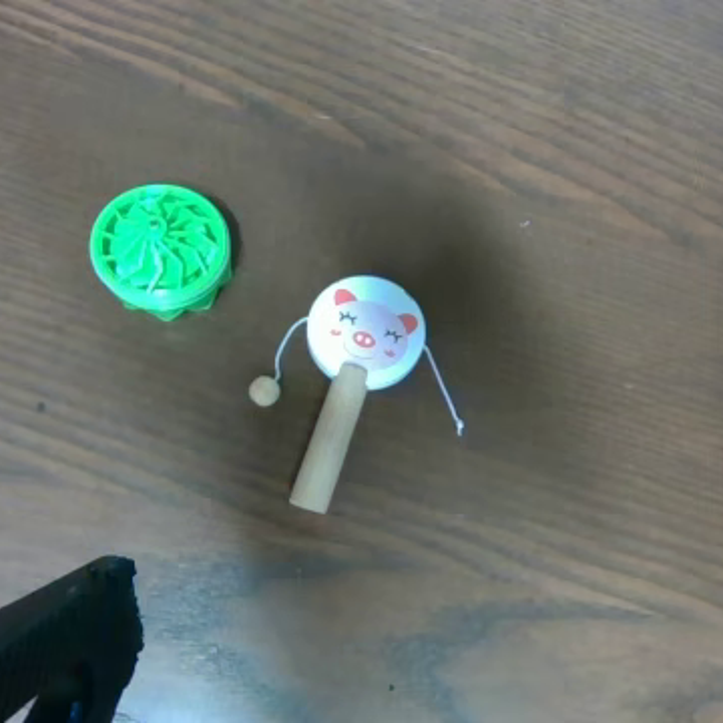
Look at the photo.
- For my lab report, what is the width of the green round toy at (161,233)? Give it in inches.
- 2.0 in
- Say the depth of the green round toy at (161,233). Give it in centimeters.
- 25.1 cm
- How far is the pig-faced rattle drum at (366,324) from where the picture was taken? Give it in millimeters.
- 275 mm
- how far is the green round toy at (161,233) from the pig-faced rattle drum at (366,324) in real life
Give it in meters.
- 0.087 m
